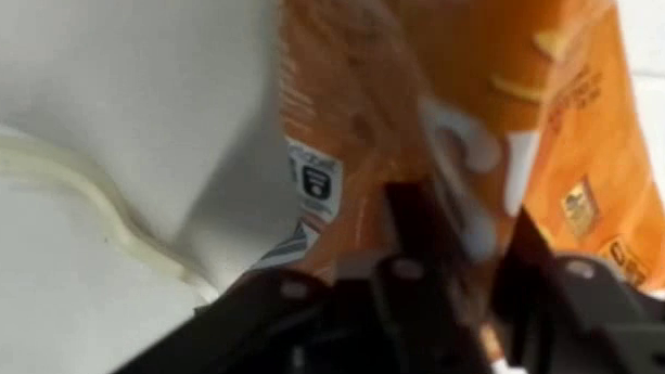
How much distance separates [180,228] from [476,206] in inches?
4.75

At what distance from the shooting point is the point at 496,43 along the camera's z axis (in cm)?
13.4

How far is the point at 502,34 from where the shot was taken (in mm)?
132

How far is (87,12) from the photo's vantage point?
8.89 inches

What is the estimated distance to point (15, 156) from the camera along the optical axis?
23.9 centimetres

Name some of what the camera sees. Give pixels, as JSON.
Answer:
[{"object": "bag", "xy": [405, 16]}]

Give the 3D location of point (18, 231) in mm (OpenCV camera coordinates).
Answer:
(-98, 14, 247)

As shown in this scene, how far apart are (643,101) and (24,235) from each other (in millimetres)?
186

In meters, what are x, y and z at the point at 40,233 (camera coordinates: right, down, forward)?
(-0.091, 0.015, 0.246)

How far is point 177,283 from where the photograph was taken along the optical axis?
24.5cm

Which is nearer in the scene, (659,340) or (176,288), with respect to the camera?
(659,340)

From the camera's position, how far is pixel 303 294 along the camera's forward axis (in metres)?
0.122

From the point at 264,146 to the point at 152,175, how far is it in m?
0.035

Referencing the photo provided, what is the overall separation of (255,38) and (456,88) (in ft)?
0.317

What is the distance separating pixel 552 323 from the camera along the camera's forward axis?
13.0 cm

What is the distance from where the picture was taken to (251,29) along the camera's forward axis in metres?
0.223

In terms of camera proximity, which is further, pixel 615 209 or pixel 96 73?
pixel 96 73

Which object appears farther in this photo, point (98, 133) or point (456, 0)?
point (98, 133)
